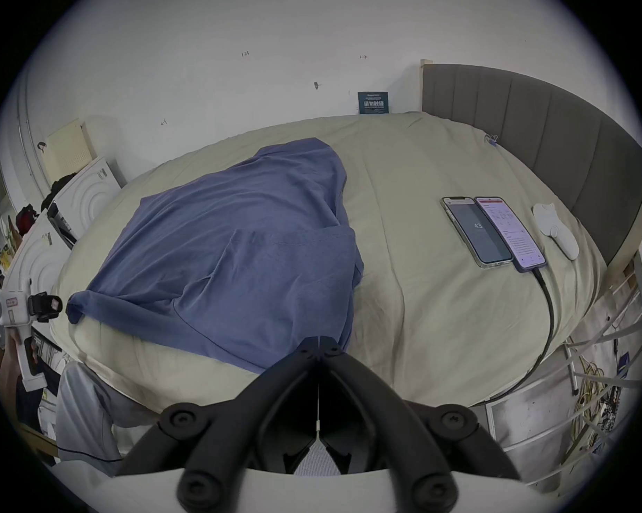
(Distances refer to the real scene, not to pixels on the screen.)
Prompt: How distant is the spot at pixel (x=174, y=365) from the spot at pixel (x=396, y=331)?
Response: Roughly 25.5 centimeters.

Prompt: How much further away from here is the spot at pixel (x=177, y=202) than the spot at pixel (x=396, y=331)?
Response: Roughly 18.4 centimeters.

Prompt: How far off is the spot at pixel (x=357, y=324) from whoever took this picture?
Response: Roughly 18.4 centimeters.

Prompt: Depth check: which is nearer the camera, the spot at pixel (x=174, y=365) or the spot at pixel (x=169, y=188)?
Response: The spot at pixel (x=174, y=365).

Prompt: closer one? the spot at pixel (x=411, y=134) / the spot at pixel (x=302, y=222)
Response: The spot at pixel (x=302, y=222).

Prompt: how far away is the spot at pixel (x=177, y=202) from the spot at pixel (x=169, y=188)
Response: Roughly 26.0 centimeters.

